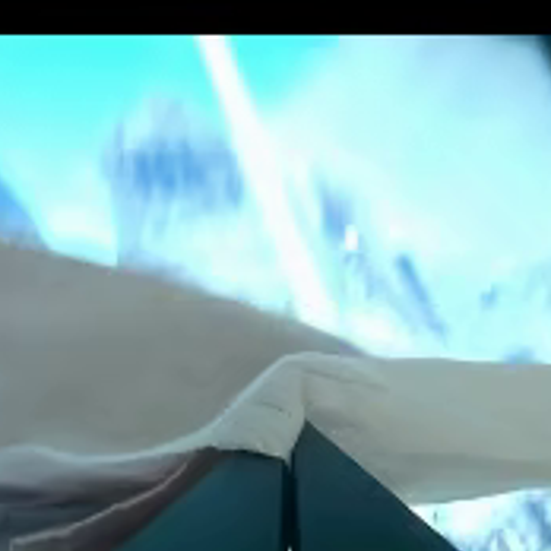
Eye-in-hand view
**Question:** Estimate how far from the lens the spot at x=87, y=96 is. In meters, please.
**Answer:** Approximately 0.628 m.

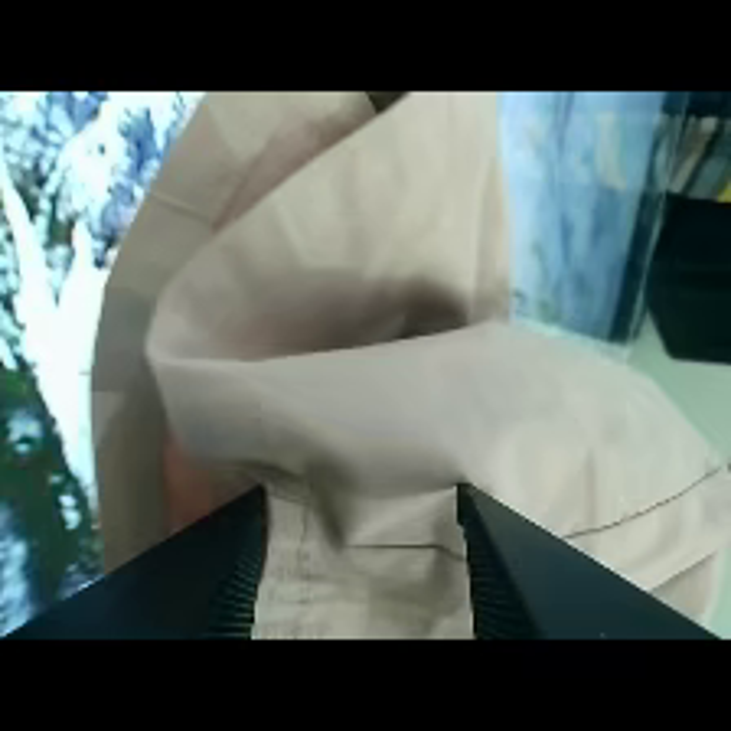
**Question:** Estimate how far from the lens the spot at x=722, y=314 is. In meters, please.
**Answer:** Approximately 1.128 m.

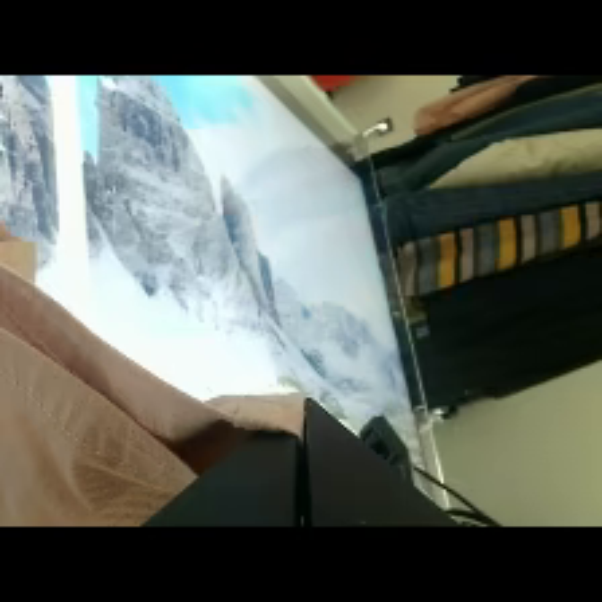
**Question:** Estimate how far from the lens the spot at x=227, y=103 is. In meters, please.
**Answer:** Approximately 0.861 m.

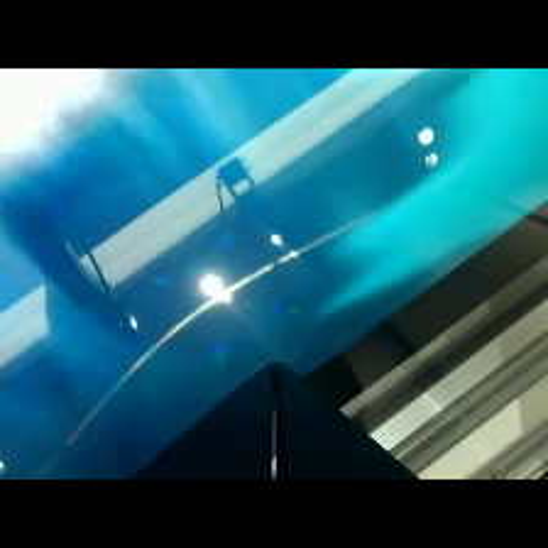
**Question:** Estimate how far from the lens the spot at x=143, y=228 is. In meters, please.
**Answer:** Approximately 0.260 m.

